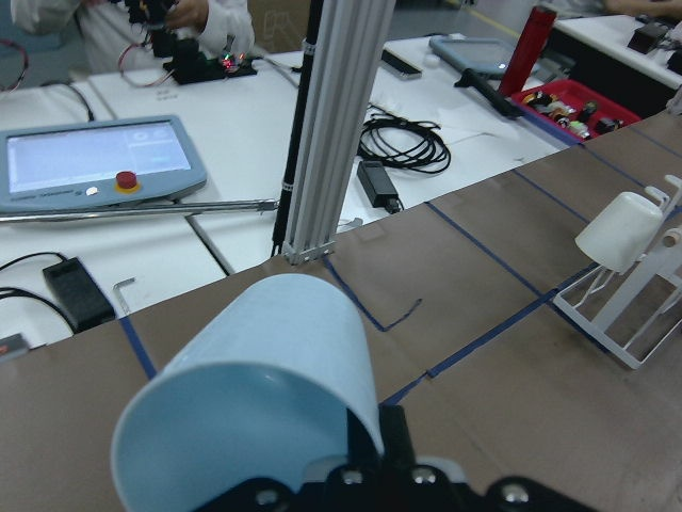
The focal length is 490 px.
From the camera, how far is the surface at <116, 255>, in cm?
69.6

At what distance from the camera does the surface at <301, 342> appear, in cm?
14.1

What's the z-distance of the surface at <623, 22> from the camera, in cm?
220.6

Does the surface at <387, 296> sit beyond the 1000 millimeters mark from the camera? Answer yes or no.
no

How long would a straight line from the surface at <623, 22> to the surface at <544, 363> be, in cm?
223.2

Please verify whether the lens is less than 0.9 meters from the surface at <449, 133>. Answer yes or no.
no

